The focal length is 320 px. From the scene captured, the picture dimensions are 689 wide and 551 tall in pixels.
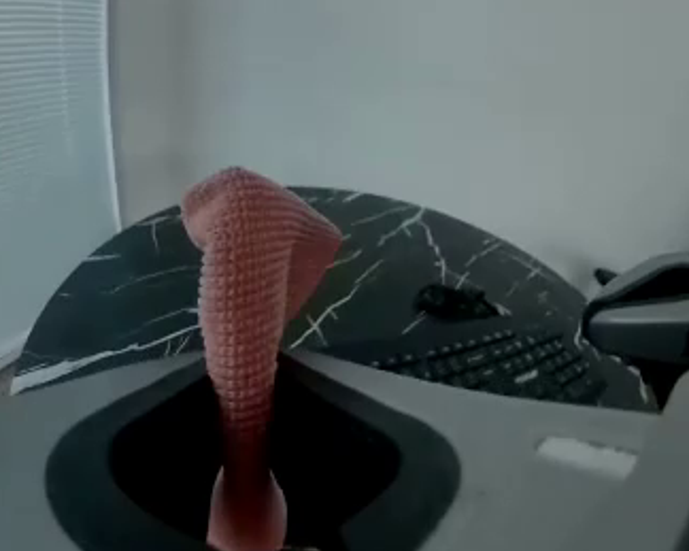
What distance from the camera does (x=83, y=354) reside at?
0.851 feet

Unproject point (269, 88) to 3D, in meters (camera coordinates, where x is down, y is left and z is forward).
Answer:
(-0.599, 0.221, 0.895)

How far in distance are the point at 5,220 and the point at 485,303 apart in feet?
3.80

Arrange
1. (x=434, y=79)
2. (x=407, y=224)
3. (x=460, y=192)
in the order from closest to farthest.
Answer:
(x=407, y=224)
(x=434, y=79)
(x=460, y=192)

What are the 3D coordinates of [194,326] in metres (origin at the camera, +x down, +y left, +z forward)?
(0.063, 0.159, 0.334)

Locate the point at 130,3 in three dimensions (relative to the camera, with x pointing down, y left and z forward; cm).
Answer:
(-84.9, 64.1, 61.5)

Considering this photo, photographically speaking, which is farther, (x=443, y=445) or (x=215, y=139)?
(x=215, y=139)

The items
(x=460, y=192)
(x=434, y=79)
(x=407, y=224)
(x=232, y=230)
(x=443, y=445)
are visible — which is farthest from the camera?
(x=460, y=192)

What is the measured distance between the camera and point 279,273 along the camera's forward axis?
0.09m

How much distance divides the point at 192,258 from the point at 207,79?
34.62 inches

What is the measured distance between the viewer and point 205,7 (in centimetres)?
76.5

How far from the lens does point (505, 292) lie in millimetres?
520

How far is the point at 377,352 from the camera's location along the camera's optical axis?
345 millimetres

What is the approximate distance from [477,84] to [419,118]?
7.08 inches

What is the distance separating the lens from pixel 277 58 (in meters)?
0.83

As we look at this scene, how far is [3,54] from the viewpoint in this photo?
1.202ft

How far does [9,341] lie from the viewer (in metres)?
0.74

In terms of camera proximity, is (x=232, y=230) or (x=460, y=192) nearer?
(x=232, y=230)

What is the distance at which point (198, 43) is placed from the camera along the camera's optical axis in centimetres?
84.5

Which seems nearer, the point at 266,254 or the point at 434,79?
the point at 266,254

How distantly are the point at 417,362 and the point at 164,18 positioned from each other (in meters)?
1.30

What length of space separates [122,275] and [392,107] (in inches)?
32.04

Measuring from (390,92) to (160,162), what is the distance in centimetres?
95.3
